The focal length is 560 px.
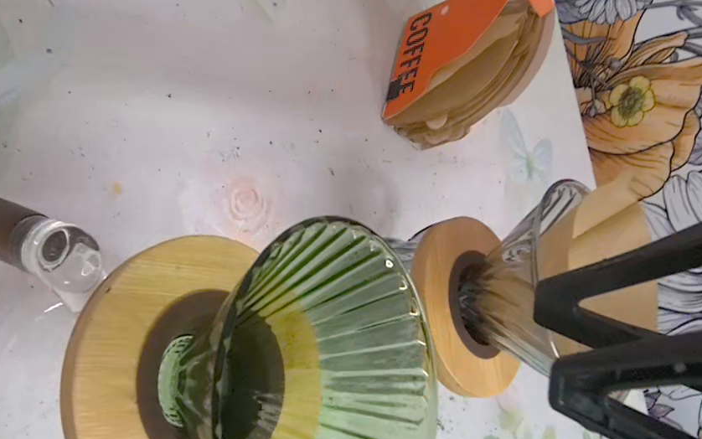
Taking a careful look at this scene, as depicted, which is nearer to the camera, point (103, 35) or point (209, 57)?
point (103, 35)

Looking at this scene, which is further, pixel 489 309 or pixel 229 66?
pixel 229 66

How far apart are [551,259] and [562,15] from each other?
2.352 feet

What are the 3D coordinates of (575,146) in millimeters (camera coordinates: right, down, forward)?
(281, -87, 760)

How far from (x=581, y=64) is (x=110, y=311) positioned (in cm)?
83.5

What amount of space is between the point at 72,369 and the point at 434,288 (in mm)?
201

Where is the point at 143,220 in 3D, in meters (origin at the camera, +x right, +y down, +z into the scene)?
(-0.122, 0.001, 0.317)

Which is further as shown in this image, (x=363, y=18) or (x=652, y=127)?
(x=652, y=127)

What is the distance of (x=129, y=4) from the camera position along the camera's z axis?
0.342 m

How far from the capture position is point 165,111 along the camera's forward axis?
1.126ft

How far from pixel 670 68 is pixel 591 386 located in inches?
29.09

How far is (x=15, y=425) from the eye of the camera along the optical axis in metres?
0.250

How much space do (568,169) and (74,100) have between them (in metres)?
0.598

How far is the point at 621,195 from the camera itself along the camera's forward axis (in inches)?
12.50

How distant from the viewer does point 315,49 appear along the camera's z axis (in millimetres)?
453

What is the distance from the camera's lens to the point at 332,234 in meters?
0.165

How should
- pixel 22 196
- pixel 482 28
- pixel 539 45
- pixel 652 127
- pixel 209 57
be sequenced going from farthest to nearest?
pixel 652 127 > pixel 539 45 > pixel 482 28 > pixel 209 57 > pixel 22 196

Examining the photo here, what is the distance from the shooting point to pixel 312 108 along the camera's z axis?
437mm

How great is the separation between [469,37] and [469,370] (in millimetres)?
256

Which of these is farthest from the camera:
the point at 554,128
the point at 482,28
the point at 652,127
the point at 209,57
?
the point at 652,127

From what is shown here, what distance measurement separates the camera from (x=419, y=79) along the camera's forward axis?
48.4cm

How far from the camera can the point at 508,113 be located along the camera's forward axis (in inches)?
25.71

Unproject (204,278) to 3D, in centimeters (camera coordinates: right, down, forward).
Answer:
(-5.4, 2.0, 20.1)
